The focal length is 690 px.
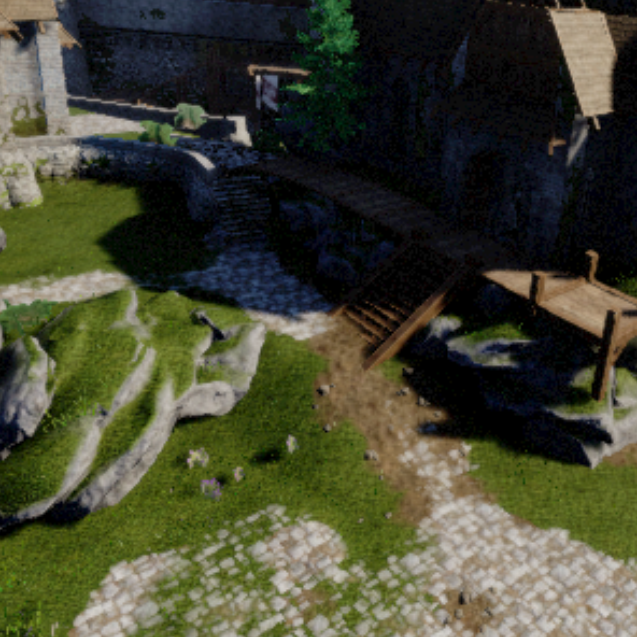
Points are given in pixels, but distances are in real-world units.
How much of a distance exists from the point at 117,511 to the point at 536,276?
1381 centimetres

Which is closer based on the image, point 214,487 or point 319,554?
point 319,554

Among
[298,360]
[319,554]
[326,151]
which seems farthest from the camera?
[326,151]

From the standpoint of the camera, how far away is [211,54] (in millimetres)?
51409

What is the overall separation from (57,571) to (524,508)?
11.9m

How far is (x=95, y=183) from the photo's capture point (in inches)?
1411

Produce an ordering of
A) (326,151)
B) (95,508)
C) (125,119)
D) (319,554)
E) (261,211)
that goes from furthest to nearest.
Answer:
(125,119) > (326,151) > (261,211) > (95,508) > (319,554)

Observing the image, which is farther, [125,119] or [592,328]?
[125,119]

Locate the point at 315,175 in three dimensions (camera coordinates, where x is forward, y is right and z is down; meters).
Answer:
(33.32, -0.04, -6.95)

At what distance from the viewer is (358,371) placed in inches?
917

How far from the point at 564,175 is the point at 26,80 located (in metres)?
26.4

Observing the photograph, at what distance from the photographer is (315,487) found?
20891 millimetres

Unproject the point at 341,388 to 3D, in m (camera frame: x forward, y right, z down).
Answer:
(22.89, 0.87, 2.17)

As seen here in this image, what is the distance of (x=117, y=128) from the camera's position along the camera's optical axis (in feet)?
132

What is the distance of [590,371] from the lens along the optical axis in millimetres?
21800

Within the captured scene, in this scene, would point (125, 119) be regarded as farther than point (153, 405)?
Yes

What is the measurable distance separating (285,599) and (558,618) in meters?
6.57

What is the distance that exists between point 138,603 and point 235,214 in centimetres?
1785

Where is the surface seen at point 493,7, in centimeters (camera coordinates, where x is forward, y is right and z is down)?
(2313, 625, -1125)

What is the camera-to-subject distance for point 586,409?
68.6ft

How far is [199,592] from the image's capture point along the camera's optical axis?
18175 mm

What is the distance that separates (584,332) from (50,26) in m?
28.8

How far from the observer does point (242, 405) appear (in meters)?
23.2
